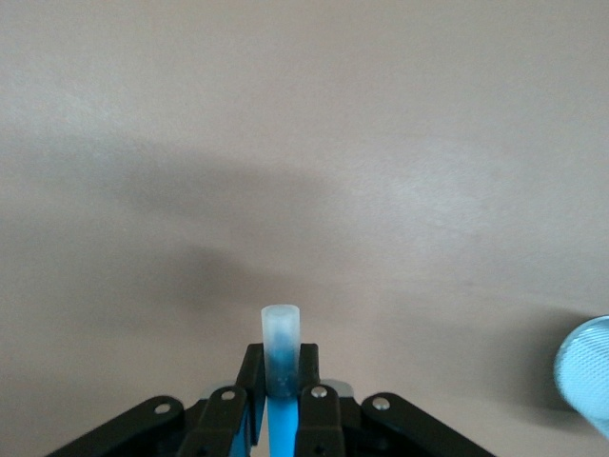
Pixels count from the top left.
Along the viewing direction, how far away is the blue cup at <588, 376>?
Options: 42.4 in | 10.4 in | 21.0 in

10.4 in

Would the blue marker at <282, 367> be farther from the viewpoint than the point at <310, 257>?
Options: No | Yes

No

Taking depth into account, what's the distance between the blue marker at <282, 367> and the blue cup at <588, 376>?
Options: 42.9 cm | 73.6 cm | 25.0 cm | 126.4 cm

25.0 cm

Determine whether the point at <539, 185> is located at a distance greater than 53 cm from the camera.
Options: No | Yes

No

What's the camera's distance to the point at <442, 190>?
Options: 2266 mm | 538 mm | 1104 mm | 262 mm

262 mm

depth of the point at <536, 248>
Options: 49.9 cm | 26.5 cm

26.5 cm

